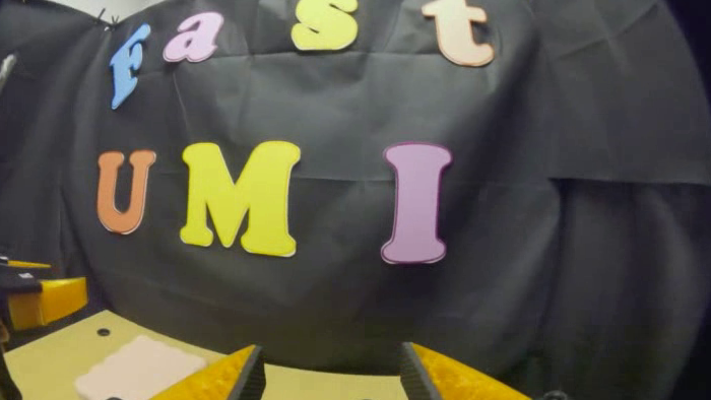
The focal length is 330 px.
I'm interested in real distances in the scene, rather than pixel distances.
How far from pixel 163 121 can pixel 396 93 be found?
28.61 inches

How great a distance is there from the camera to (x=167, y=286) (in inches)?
34.53

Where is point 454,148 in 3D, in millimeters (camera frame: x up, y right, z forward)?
(148, 246, 798)

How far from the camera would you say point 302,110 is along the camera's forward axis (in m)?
0.84

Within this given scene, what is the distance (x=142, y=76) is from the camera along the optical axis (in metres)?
0.96

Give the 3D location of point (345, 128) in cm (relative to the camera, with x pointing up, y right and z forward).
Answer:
(20.5, -2.1, 82.0)

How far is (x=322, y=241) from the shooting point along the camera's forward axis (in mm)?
806

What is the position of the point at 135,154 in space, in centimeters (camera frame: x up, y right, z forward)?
(19.0, -71.3, 91.8)

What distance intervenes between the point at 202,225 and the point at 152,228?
20.9cm

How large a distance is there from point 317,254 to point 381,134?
37.1 centimetres

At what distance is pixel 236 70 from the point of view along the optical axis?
2.887 feet

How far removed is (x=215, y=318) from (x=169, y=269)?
0.735ft

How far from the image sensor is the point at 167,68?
3.091ft

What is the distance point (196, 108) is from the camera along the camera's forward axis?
88.8 centimetres

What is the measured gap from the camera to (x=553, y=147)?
0.82 m

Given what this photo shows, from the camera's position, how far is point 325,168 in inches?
32.17

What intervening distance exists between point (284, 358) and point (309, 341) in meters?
0.10

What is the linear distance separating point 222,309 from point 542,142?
1048mm
